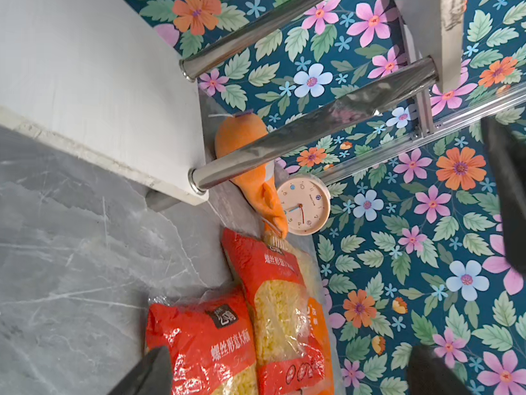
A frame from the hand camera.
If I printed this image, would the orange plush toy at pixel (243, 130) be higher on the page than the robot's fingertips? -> yes
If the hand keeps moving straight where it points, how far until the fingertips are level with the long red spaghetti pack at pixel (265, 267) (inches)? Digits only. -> 11.7
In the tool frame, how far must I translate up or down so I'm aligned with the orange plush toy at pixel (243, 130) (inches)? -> 2.9 down
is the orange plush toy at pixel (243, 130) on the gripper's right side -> no
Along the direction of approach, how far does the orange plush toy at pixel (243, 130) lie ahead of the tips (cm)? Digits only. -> 42.7
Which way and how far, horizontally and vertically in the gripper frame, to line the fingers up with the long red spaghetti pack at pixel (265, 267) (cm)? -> 3.5 left; 22.0 down
